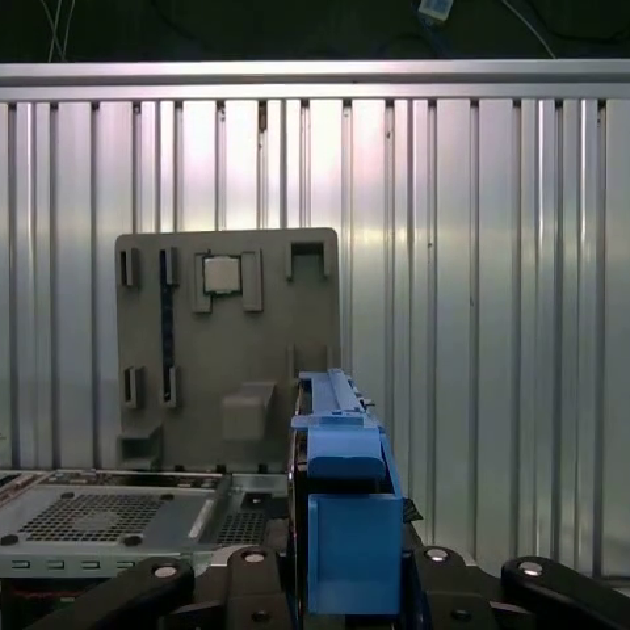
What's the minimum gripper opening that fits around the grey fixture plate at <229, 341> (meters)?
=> approximately 0.207 meters
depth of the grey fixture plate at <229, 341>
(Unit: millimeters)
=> approximately 485 millimeters
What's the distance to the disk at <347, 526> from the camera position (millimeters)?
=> approximately 114 millimeters
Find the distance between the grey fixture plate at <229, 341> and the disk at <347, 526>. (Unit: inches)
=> approximately 15.0 inches
